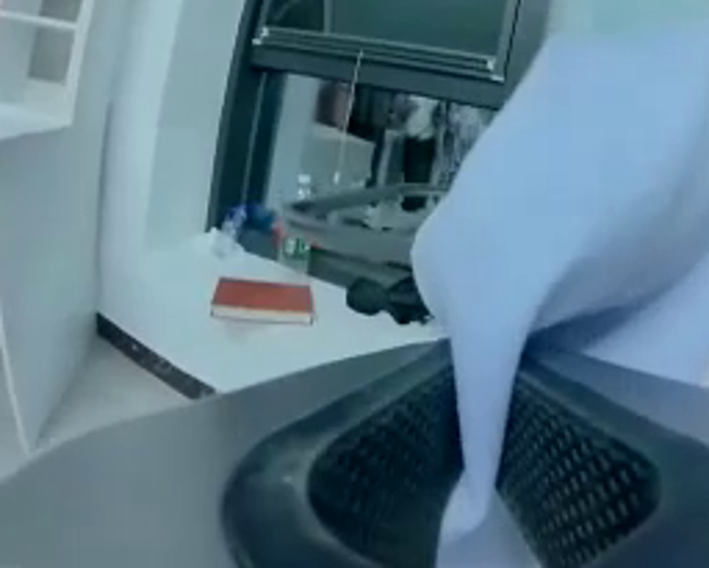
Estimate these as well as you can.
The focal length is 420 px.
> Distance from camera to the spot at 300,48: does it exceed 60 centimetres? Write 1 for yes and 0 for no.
1
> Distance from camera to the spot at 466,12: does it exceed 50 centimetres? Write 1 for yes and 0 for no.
1
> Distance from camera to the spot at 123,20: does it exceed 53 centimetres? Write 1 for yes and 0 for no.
1
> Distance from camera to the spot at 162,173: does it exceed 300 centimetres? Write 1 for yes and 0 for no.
0
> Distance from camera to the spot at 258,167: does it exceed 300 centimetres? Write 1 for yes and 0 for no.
0
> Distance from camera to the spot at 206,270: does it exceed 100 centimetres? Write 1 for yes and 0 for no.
1
